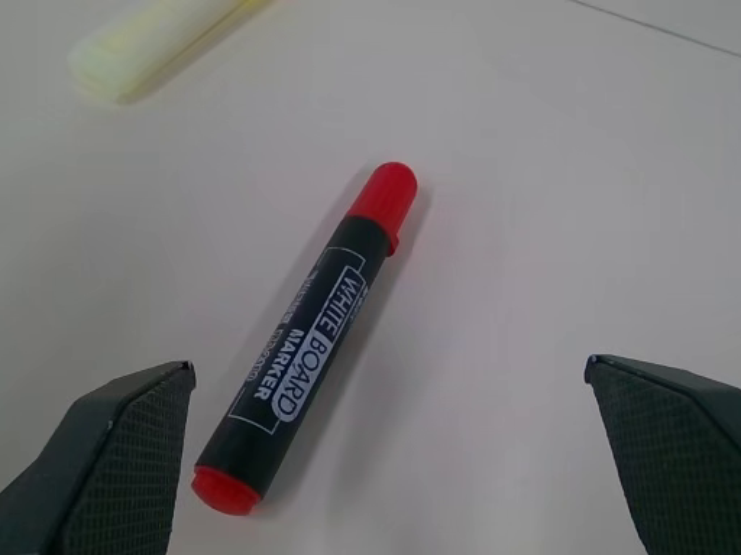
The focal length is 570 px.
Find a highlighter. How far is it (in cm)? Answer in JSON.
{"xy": [164, 35], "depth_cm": 23.6}
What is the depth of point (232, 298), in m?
0.18
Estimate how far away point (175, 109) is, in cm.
21.8
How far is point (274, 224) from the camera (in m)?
0.20
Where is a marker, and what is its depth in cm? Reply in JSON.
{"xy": [308, 354], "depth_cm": 15.7}
